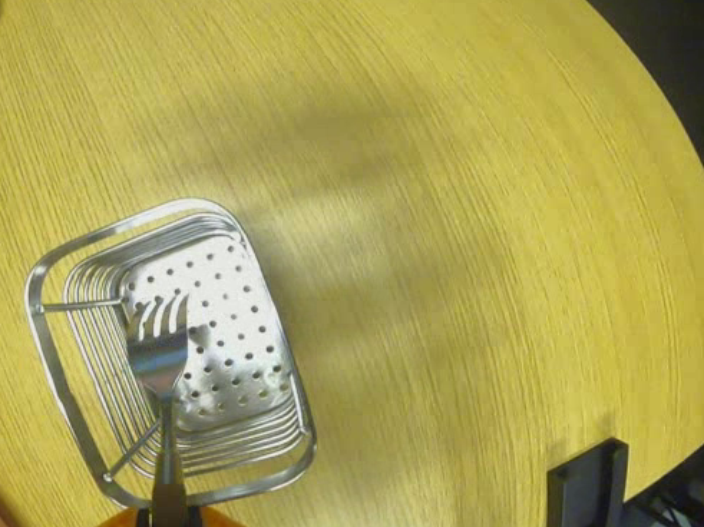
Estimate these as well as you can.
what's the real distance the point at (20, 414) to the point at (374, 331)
21.0 centimetres
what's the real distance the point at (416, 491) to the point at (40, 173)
30.4 centimetres
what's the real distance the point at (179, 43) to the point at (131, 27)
3.8 centimetres
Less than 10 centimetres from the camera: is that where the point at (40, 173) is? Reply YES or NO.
NO
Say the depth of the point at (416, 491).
24.0 centimetres
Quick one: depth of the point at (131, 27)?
24.5 centimetres
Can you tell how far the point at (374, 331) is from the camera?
24.4 centimetres
